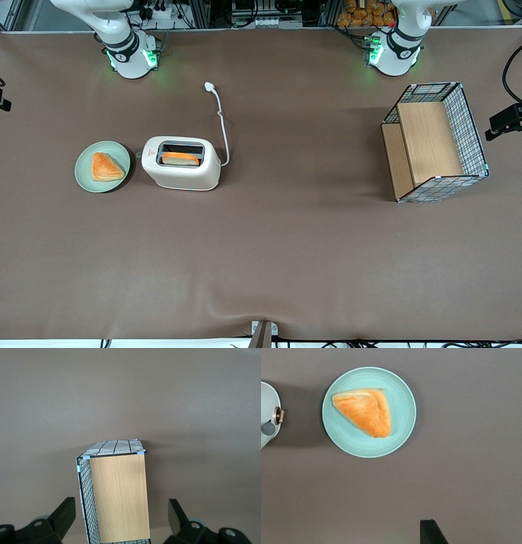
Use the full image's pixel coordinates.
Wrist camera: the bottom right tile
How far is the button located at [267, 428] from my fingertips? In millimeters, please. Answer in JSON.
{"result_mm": 389}

